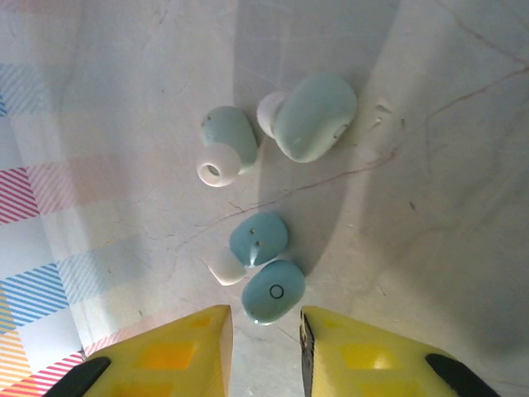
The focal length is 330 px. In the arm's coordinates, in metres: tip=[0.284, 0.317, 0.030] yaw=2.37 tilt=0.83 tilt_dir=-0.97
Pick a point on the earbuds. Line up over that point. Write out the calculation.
Earbuds: at (271, 289)
Spot straight below the gripper: (269, 320)
Offset right in the image: about -0.002 m
Offset up in the image: about 0.008 m
Image right, in the arm's axes = (cos(yaw), sin(yaw)) = (cos(2.37), sin(2.37)) = (-0.717, 0.697)
Image up, in the arm's axes = (-sin(yaw), cos(yaw)) = (-0.697, -0.717)
Move = offset right * image right + offset up * image up = -0.002 * (-0.717, 0.697) + 0.008 * (-0.697, -0.717) = (-0.004, -0.007) m
Target = tip + move = (0.284, 0.317) + (-0.004, -0.007) = (0.280, 0.310) m
Distance to move = sqrt((-0.004)^2 + (-0.007)^2) = 0.008 m
Already lined up (within 0.02 m)? 0.008 < 0.02, so yes
